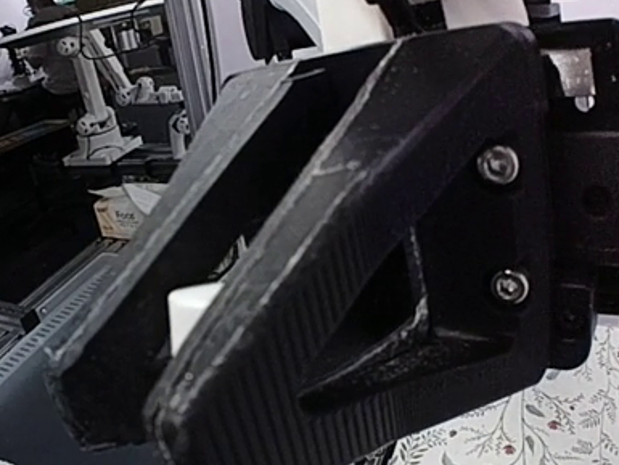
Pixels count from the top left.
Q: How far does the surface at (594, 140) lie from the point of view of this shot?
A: 9.4 cm
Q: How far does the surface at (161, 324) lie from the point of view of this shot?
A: 6.9 cm
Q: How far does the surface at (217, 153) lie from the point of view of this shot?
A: 8.6 cm
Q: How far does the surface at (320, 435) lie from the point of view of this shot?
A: 6.5 cm
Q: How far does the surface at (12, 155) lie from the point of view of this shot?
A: 300.1 cm
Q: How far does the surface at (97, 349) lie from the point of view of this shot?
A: 6.2 cm
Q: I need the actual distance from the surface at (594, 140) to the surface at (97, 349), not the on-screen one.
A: 9.1 cm
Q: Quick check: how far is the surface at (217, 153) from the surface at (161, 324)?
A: 3.1 cm
